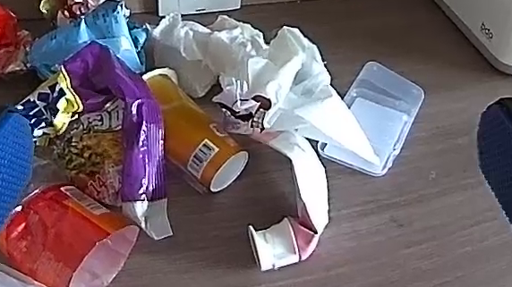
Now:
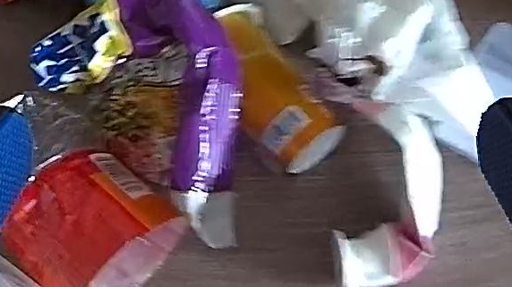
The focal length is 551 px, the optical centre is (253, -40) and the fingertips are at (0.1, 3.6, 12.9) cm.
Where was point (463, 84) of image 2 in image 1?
[333, 111]
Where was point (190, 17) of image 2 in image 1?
[123, 80]
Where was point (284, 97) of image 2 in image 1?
[199, 134]
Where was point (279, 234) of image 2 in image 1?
[207, 236]
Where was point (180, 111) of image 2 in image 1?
[123, 147]
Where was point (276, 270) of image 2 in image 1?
[208, 262]
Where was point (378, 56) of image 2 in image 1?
[262, 96]
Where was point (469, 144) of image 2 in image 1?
[356, 157]
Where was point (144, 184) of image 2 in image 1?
[103, 206]
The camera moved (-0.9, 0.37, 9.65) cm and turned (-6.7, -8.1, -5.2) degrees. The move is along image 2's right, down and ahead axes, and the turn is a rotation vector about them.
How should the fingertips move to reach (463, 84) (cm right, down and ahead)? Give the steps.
Match in image 1: (333, 111)
Lens distortion: too large to triangulate
Estimated depth ~ 24.7 cm
Right of the camera ~ 10.1 cm
Down from the camera ~ 6.0 cm
From the fingertips = (right, down, depth) - fingertips = (10.1, 6.0, 24.7) - (0.1, 3.6, 12.9) = (10.0, 2.4, 11.8) cm
Between the fingers? no
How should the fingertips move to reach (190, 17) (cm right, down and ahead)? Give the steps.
Match in image 1: (123, 80)
Lens distortion: too large to triangulate
Estimated depth ~ 24.6 cm
Right of the camera = (x - centre x) * depth / focal length = (190 - 253) * 24.6 / 551 = -2.8 cm
Down from the camera = (y - centre y) * depth / focal length = (17 - (-40)) * 24.6 / 551 = 2.5 cm
From the fingertips = (right, down, depth) - fingertips = (-2.8, 2.5, 24.6) - (0.1, 3.6, 12.9) = (-2.9, -1.1, 11.7) cm
Between the fingers? no
